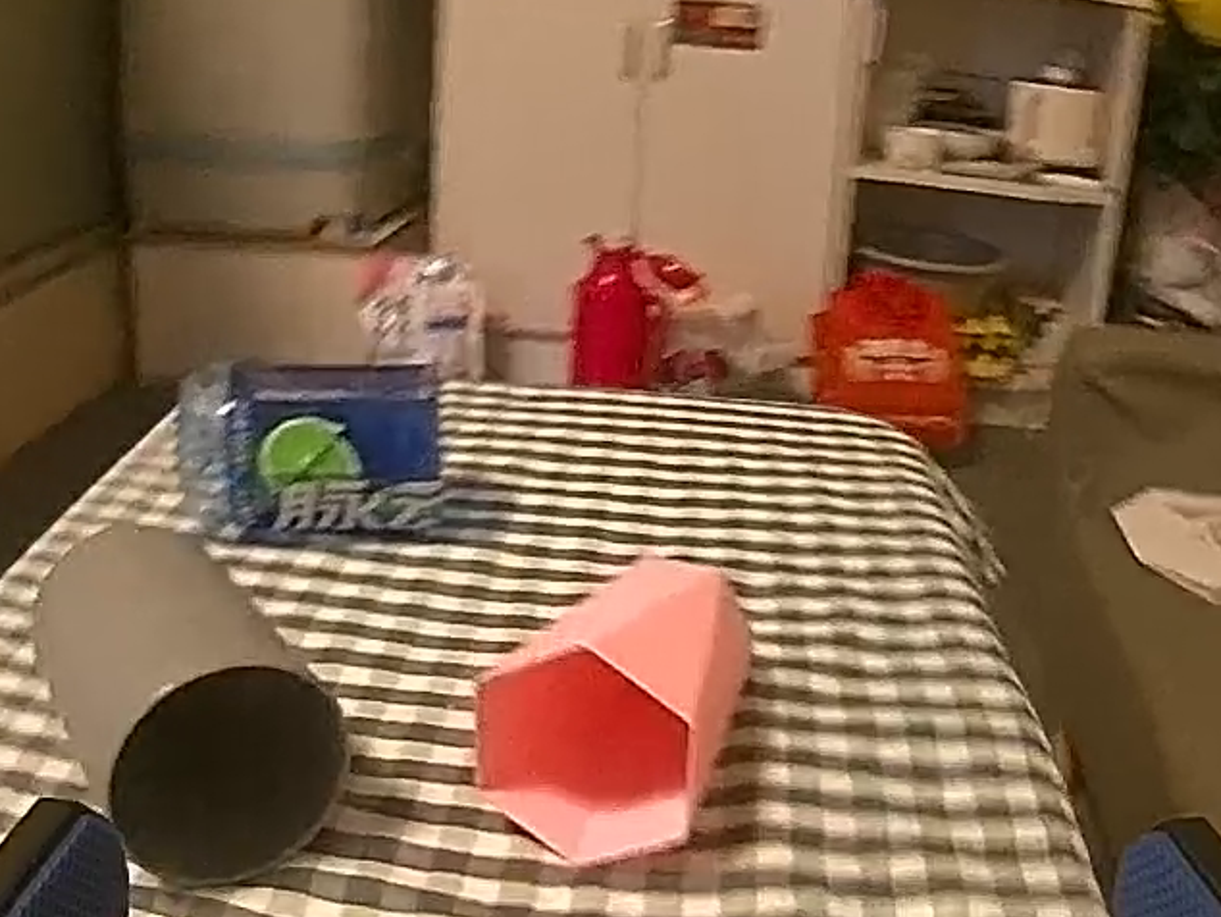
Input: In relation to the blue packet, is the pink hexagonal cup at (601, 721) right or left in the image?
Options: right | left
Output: right
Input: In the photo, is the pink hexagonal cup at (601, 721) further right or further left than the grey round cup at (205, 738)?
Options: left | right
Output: right
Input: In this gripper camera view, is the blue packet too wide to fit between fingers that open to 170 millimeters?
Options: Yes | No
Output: No
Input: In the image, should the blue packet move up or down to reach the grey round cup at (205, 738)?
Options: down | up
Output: down
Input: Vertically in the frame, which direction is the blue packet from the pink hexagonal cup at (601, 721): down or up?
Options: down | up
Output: up
